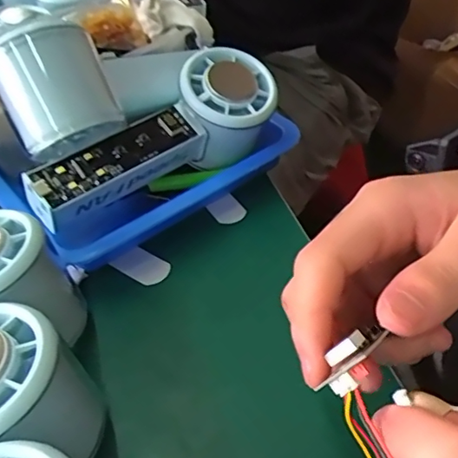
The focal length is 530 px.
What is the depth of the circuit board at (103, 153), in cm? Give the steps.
Opposite edges: (37, 193), (185, 119)
Actual span: about 9.0 cm
Span in pixels = sqrt((185 - 37)^2 + (193 - 119)^2) = 165 px
Depth = focal length * actual span / span in pixels = 530 * 9.0 / 165 = 28.9 cm
